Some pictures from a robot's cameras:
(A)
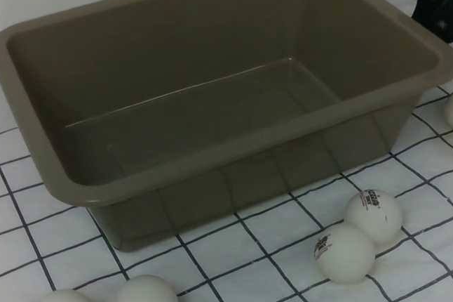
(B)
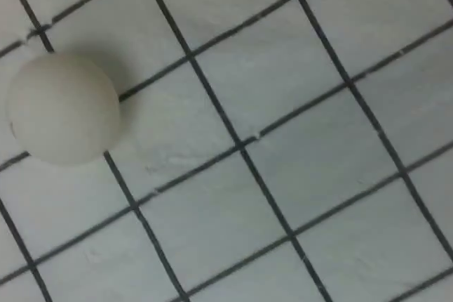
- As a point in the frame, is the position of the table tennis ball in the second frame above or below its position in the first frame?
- Above.
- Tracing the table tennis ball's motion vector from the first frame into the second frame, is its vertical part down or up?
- Up.
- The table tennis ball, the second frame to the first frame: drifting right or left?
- Right.
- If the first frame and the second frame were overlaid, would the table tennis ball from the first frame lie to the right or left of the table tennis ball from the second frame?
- Right.
